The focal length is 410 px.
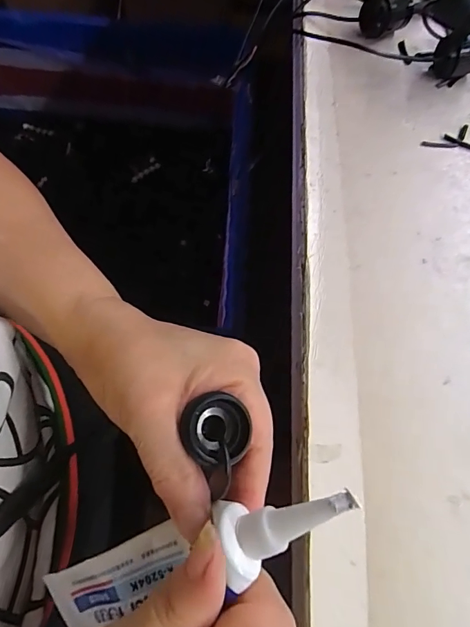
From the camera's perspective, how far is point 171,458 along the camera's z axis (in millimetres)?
164

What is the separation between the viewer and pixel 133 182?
90.4 centimetres

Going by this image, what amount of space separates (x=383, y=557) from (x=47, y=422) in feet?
0.657

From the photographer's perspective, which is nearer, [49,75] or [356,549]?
[356,549]

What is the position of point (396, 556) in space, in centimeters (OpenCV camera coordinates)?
(7.1, 10.8, 20.1)

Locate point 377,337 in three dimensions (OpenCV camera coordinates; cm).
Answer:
(7.6, 1.2, 23.6)

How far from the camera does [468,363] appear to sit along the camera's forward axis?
23.7cm

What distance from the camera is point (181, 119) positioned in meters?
0.893

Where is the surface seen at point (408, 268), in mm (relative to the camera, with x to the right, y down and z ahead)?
(101, -28, 255)

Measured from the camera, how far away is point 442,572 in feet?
0.662

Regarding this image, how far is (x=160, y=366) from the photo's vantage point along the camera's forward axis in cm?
17.5

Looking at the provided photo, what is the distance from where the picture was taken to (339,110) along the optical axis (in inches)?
11.51

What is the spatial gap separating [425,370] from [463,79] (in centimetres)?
22.8

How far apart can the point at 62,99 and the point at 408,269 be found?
37.00 inches

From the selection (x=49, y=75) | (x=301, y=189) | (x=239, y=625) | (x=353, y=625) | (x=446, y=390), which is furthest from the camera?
(x=49, y=75)

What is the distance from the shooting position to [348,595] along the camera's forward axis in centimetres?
19.5

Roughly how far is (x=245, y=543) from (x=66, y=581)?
0.097 m

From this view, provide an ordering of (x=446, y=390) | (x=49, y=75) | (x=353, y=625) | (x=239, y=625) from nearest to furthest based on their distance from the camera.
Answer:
(x=239, y=625) → (x=353, y=625) → (x=446, y=390) → (x=49, y=75)

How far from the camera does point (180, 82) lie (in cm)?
82.1

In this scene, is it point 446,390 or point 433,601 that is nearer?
point 433,601

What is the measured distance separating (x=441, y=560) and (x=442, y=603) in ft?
0.054

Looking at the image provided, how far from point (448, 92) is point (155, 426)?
315 mm

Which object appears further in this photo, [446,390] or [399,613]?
[446,390]
